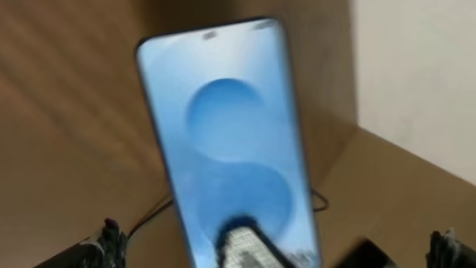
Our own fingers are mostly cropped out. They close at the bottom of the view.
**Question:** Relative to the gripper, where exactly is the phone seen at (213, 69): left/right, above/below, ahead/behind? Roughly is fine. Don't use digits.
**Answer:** Left by thirty-three millimetres; up by twenty millimetres; forward by one hundred five millimetres.

